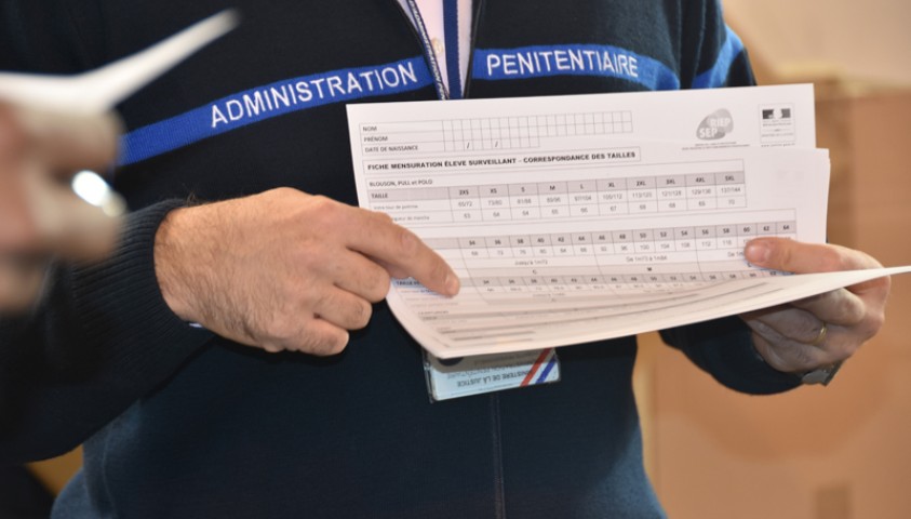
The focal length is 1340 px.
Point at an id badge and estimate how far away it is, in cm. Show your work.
Pixel: (489, 373)
Endpoints: (427, 380), (559, 366)
Size in the image = √((559 - 427)² + (380 - 366)²) = 133 px
Actual size ≈ 9.1 cm
Depth = focal length · actual size / size in the image = 1340 · 9.1 / 133 = 91.7 cm
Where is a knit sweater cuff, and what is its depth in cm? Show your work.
Pixel: (134, 306)
Endpoints: (128, 217), (141, 382)
Size in the image = √((141 - 128)² + (382 - 217)²) = 166 px
Actual size ≈ 10.0 cm
Depth = focal length · actual size / size in the image = 1340 · 10.0 / 166 = 80.7 cm
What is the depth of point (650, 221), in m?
0.893
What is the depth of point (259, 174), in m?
0.922
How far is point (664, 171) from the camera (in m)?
0.898
